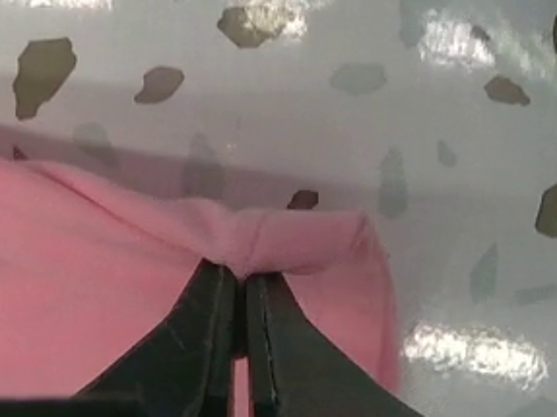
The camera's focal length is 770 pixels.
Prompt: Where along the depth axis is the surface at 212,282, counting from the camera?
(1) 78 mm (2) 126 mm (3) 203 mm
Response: 2

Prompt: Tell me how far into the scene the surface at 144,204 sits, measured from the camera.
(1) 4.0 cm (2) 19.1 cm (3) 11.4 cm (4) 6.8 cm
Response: 2

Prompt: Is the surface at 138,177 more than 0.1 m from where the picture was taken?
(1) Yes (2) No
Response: 1

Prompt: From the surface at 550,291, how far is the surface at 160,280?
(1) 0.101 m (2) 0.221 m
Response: 1

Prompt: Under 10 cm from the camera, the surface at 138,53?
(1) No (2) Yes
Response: 1

